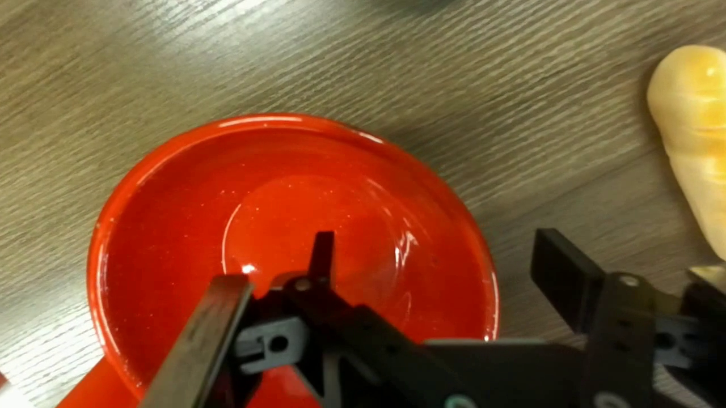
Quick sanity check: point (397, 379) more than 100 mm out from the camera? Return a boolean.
False
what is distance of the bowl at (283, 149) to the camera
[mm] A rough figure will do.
184
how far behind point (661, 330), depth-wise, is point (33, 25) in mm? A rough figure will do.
75
